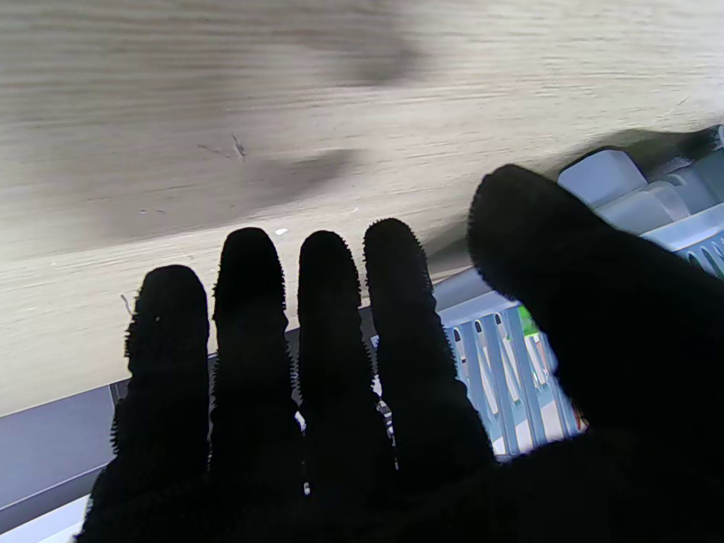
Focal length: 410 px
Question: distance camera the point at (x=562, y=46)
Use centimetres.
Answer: approximately 13.1 cm

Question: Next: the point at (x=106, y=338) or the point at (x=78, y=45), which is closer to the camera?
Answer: the point at (x=78, y=45)

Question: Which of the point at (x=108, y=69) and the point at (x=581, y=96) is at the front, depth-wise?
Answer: the point at (x=108, y=69)

